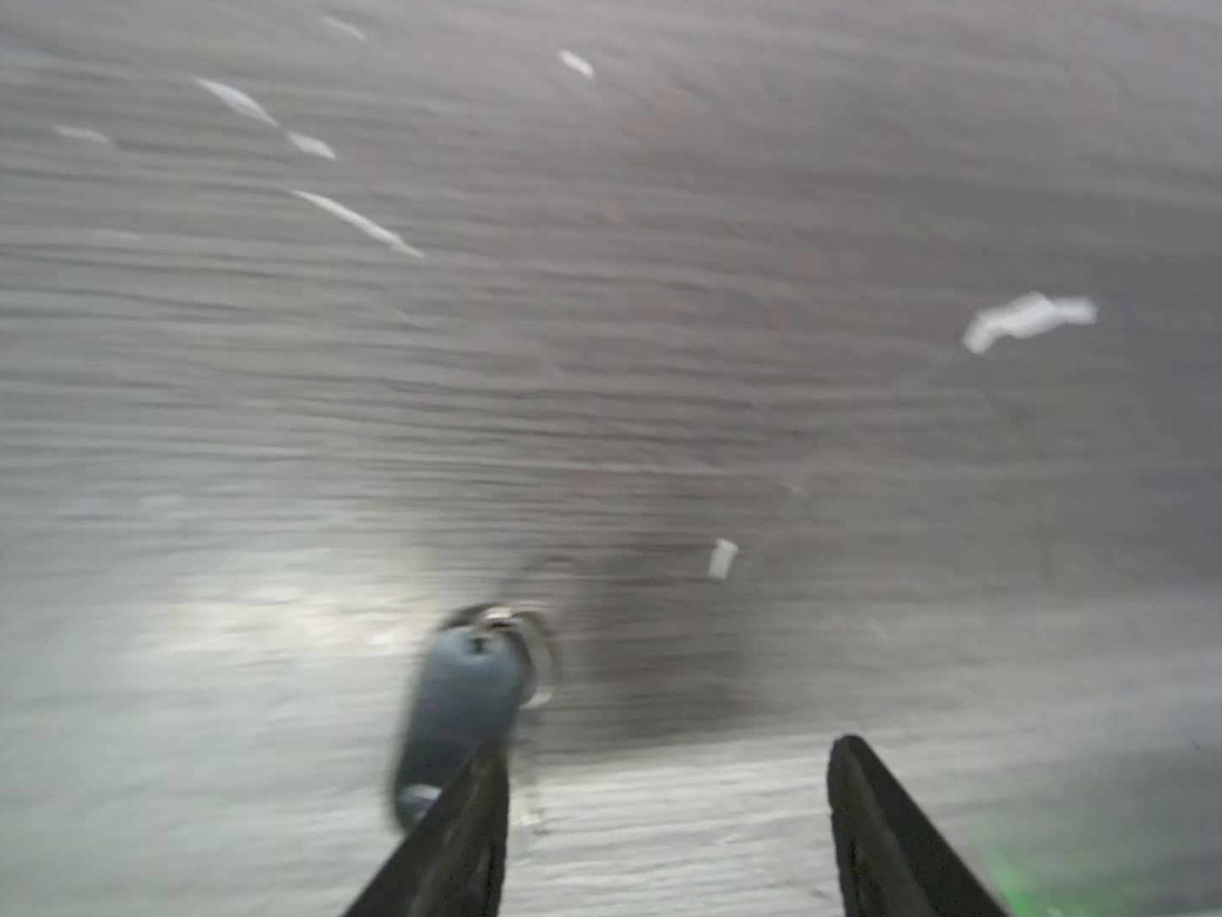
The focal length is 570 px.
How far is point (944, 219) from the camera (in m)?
0.13
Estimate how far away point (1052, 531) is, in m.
0.14
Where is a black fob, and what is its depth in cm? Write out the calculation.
Location: (461, 700)
Edges: (386, 798), (537, 607)
Size in pixels = √((537 − 386)² + (798 − 607)²) = 243 px
Physical size ≈ 4.9 cm
Distance = focal length × physical size / size in pixels = 570 × 4.9 / 243 = 11.5 cm
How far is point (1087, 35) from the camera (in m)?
0.13
